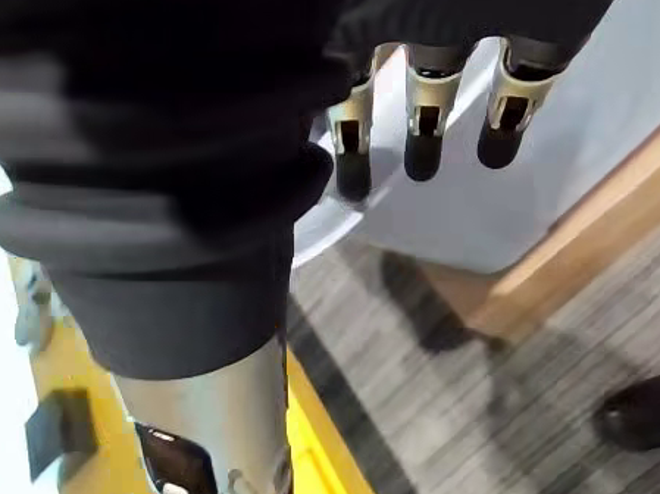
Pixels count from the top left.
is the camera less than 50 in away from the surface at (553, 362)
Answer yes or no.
Yes.
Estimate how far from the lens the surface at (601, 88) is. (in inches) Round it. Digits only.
11
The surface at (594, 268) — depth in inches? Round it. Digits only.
20
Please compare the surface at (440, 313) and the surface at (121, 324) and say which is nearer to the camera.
surface at (121, 324)
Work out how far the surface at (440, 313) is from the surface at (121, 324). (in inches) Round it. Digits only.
24
